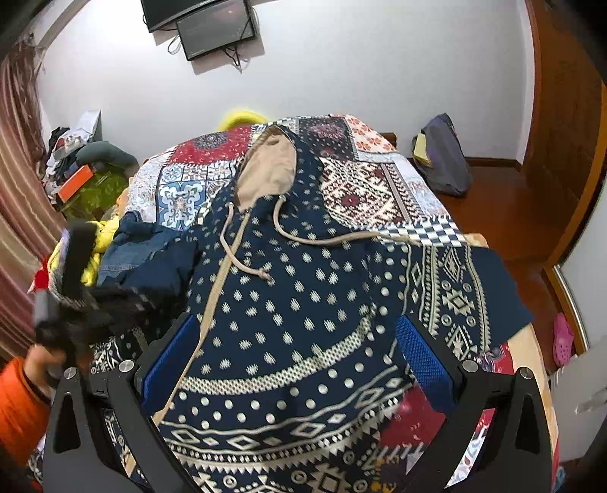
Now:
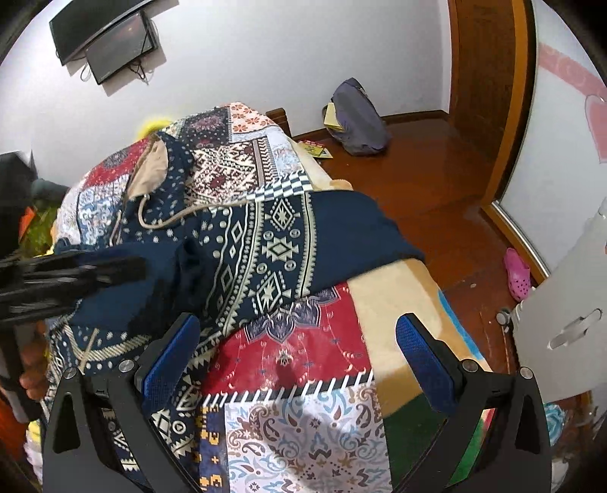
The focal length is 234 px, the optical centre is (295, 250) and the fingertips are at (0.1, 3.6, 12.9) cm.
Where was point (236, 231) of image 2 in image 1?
[416, 273]
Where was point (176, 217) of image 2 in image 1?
[341, 238]
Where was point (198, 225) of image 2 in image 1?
[368, 254]
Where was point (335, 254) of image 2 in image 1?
[499, 315]
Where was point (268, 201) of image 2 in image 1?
[439, 246]
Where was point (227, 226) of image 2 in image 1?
[408, 266]
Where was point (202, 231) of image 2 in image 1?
[376, 263]
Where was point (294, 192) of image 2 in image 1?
[451, 240]
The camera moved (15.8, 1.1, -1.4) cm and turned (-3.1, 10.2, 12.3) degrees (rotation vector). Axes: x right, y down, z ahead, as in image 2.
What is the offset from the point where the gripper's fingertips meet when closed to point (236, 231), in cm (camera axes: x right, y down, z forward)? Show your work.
Match in image 1: (416, 273)
Lens distortion: too large to triangulate
Depth ~ 26.3 cm
Right of the camera ~ -6.8 cm
Down from the camera ~ -2.2 cm
From the fingertips = (right, down, depth) - fingertips = (-6.8, -2.2, 26.3) - (0.1, 3.6, 12.9) = (-6.9, -5.8, 13.4) cm
Between the fingers? no
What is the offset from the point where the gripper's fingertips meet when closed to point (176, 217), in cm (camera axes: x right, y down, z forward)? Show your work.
Match in image 1: (341, 238)
Lens distortion: too large to triangulate
Depth ~ 27.7 cm
Right of the camera ~ -15.7 cm
Down from the camera ~ -4.4 cm
From the fingertips = (right, down, depth) - fingertips = (-15.7, -4.4, 27.7) - (0.1, 3.6, 12.9) = (-15.8, -8.0, 14.8) cm
Between the fingers? no
